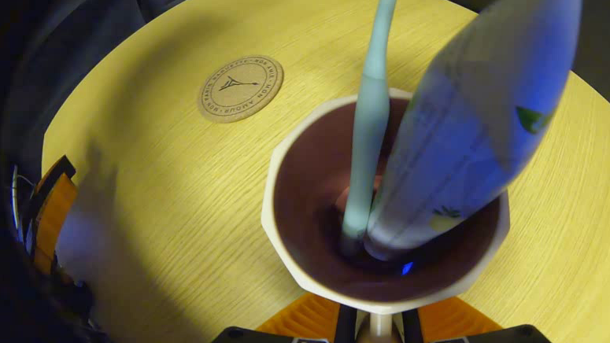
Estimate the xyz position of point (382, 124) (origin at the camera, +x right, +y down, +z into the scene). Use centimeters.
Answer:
(2.7, -1.9, 8.6)

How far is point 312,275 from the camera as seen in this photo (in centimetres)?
6.9

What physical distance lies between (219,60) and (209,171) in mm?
172

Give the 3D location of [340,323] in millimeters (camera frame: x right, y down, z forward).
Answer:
(9, 68, 83)

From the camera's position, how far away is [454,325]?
6.7cm

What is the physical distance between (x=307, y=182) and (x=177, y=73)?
0.310 meters

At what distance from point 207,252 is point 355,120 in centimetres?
16.8

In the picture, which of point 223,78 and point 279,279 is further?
point 223,78

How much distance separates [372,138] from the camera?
87mm

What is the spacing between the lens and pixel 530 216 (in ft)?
0.443

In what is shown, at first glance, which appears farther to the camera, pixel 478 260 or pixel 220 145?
pixel 220 145

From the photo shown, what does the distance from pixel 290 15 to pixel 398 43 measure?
0.557 ft

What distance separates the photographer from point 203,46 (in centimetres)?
31.0

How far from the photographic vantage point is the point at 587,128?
0.458ft

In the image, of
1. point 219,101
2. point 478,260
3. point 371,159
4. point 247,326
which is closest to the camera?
point 478,260

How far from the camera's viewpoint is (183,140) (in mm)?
238

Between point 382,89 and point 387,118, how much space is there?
0.040 feet

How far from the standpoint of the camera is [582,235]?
110mm

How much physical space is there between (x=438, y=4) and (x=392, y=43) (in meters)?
0.153

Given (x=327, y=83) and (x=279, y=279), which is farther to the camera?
(x=327, y=83)

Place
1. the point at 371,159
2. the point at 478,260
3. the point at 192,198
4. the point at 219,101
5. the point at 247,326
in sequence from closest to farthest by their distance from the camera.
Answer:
the point at 478,260, the point at 371,159, the point at 247,326, the point at 192,198, the point at 219,101

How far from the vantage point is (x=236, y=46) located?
0.945 ft

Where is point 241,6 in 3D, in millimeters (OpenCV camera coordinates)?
(-139, -316, 349)
